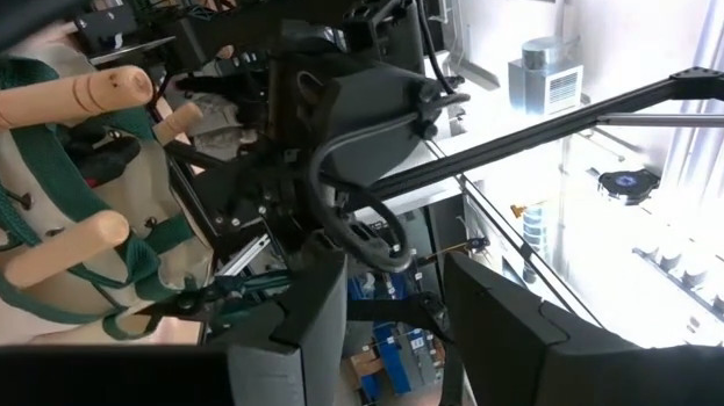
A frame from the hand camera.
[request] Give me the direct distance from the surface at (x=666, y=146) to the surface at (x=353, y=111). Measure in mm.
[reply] about 2723 mm
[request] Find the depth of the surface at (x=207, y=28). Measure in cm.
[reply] about 56.2 cm
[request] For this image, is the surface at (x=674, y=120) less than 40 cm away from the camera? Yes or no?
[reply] no
